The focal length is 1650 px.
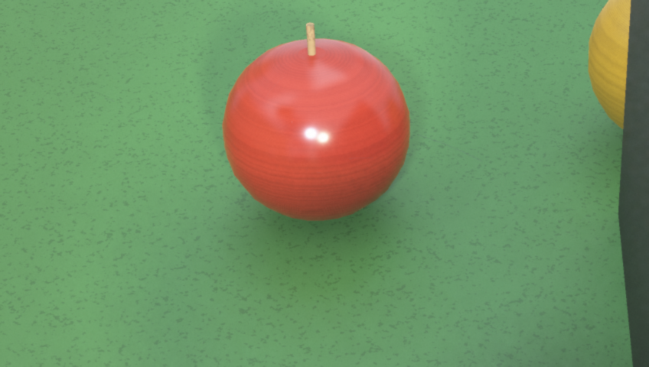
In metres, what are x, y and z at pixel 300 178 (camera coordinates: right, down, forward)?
(-0.007, -0.002, 0.502)

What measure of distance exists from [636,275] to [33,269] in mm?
188

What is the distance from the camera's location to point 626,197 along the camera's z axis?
1.619ft

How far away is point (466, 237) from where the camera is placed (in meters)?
0.520

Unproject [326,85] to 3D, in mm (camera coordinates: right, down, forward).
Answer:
(1, -30, 500)

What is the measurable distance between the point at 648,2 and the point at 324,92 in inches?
4.43

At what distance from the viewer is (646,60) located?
432mm

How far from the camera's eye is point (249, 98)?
1.664 ft

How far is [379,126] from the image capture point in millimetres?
503

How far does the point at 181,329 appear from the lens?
19.22 inches

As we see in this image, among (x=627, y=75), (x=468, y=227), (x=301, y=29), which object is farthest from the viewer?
(x=301, y=29)

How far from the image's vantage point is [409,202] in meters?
0.538

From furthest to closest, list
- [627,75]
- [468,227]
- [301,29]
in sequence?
[301,29], [468,227], [627,75]

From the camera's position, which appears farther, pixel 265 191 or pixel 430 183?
pixel 430 183

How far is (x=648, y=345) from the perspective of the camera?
417 mm

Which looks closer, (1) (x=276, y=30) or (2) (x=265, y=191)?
(2) (x=265, y=191)

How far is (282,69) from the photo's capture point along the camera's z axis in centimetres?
50.6

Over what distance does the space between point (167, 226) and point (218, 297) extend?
0.043 metres

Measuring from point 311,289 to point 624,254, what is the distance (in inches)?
3.75

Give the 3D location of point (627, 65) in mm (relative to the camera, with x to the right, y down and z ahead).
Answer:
(91, -35, 493)

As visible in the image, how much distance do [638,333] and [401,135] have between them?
0.106 meters
